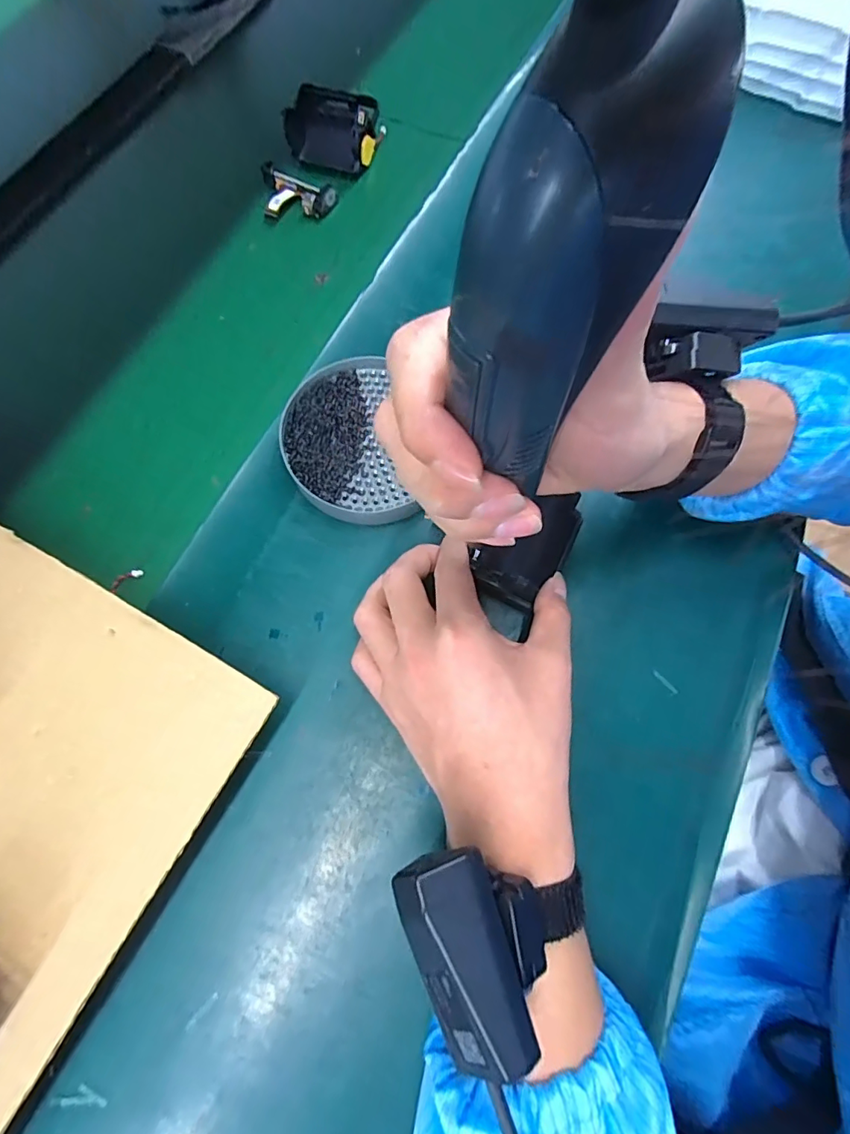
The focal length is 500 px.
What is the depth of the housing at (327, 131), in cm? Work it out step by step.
Endpoints: (284, 133), (384, 133)
Actual size ≈ 8.7 cm
Size in the image = 384 - 284 = 100 px
Depth = focal length × actual size / size in the image = 500 × 8.7 / 100 = 43.5 cm
